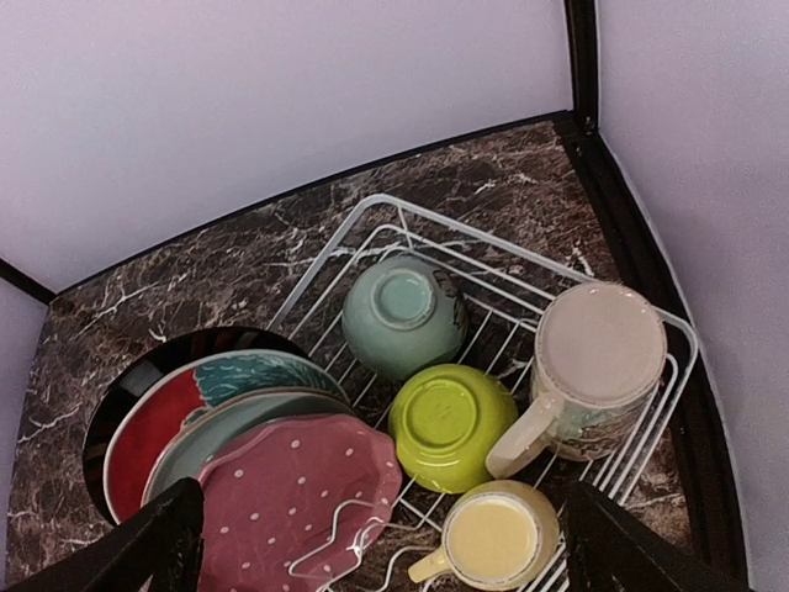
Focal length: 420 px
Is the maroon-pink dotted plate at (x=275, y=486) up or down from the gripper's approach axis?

down

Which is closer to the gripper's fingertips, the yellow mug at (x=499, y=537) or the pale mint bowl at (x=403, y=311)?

yellow mug

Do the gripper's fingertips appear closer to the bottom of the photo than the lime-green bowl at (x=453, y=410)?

yes

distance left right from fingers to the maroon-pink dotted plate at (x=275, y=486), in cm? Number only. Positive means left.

7.6

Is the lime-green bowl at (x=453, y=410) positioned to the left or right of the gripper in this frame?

right

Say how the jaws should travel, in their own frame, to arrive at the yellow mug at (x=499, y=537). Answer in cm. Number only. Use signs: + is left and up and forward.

[-6.4, -12.2, 6.5]

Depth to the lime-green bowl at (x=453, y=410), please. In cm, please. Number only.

31.0

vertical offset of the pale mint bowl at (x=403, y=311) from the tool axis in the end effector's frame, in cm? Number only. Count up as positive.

-7.2

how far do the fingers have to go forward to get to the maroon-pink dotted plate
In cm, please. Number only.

12.2

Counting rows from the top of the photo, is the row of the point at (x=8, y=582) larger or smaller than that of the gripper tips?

larger

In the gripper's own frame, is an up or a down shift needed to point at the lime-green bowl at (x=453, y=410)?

down

